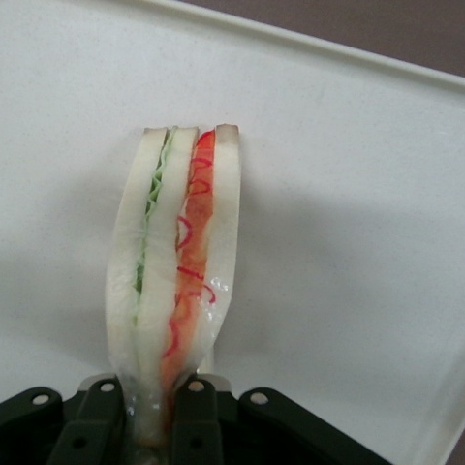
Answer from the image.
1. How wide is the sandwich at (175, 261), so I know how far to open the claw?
I'd say 45 mm.
